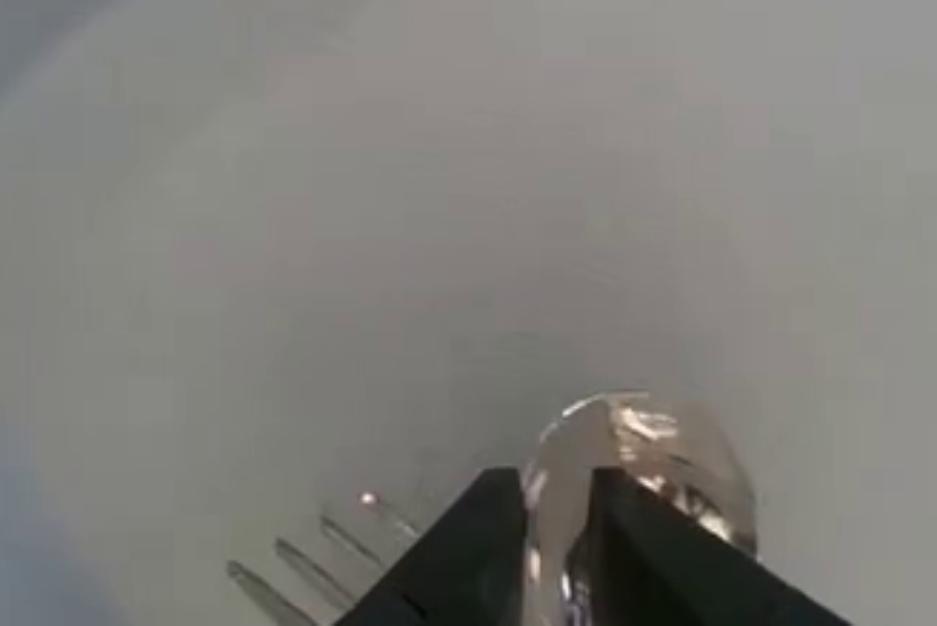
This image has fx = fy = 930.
the fork at (355, 558) depth along approach from the jaw tips ... 27 millimeters.
L/R of the fork at (355, 558) w.r.t. gripper ... Left.
